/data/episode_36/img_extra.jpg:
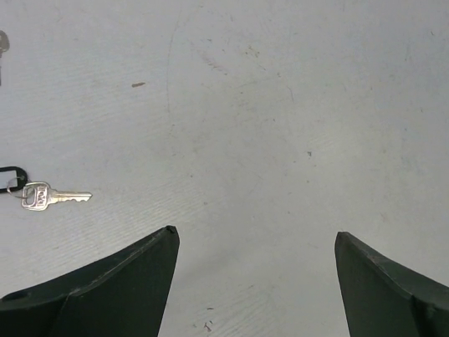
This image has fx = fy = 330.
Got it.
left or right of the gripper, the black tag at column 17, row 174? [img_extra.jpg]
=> Left, no doubt.
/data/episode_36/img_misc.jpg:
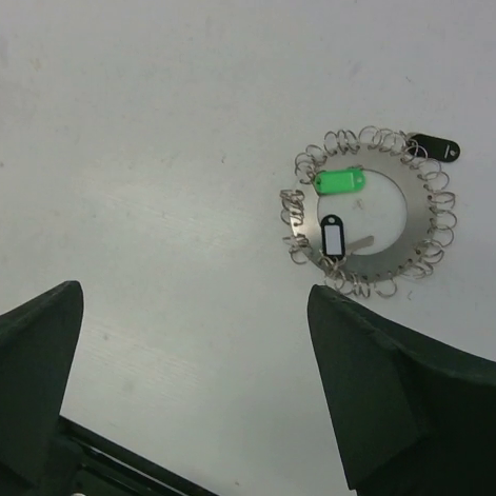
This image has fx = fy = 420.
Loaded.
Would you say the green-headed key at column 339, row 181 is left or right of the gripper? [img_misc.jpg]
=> Going by the photo, right.
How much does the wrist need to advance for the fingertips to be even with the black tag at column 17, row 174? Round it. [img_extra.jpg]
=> Approximately 11 cm.
